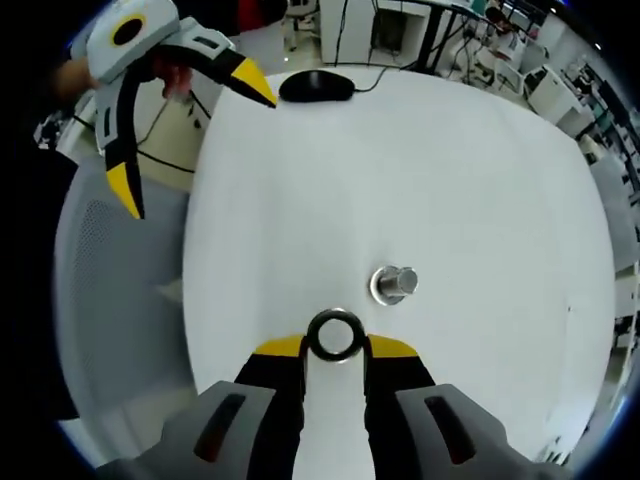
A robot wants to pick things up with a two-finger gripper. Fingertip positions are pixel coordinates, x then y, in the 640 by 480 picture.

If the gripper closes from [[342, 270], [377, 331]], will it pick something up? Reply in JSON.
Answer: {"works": false, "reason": "misses"}

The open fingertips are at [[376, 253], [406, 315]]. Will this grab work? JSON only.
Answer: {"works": true}

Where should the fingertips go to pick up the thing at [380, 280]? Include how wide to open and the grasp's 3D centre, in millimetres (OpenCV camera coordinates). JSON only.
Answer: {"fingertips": [[392, 311], [393, 255]], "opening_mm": 45, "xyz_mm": [53, 31, 162]}

